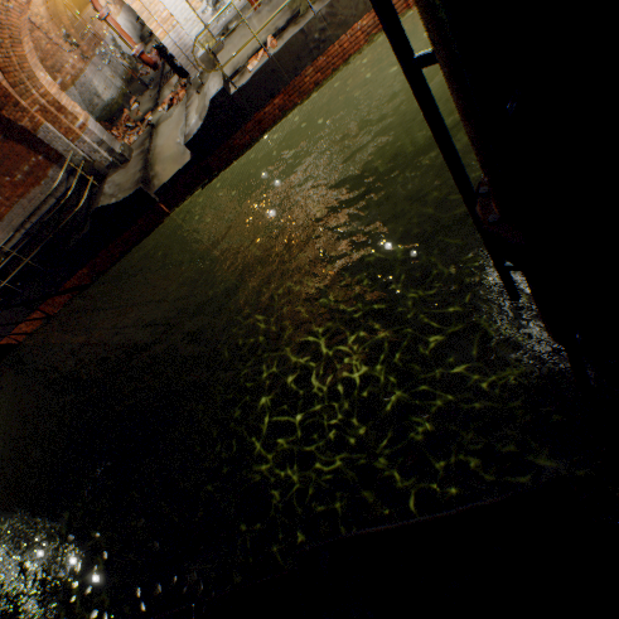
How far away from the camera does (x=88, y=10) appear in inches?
687

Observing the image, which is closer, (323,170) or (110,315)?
(323,170)

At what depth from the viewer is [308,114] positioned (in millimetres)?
10181

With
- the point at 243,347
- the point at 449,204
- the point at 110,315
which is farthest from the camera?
the point at 110,315

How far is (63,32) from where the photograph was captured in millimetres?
14049

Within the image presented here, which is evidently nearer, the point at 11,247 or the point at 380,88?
the point at 380,88

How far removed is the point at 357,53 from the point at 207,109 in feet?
12.1

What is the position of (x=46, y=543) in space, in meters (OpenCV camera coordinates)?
(-8.71, 7.77, 12.48)

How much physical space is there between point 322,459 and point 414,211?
6892 millimetres

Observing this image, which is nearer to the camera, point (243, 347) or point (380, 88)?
point (380, 88)

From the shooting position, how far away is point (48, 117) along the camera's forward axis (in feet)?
35.3

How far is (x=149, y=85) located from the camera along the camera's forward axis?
17041mm

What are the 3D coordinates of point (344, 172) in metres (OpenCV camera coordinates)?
(0.95, -3.84, 11.51)

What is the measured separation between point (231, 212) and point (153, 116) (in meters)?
5.90

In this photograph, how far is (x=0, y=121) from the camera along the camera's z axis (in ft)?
34.8

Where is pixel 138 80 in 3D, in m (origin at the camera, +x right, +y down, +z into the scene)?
(-7.08, -9.42, 16.21)

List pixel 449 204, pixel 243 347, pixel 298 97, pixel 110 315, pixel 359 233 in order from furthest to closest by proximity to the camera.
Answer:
pixel 110 315
pixel 243 347
pixel 359 233
pixel 449 204
pixel 298 97

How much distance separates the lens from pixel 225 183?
1117 centimetres

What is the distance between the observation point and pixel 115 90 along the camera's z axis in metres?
15.9

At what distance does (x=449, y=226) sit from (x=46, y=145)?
11583 mm

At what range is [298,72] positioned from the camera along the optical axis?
941 cm

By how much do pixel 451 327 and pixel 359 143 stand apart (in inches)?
214

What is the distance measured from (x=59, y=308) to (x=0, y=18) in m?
7.85
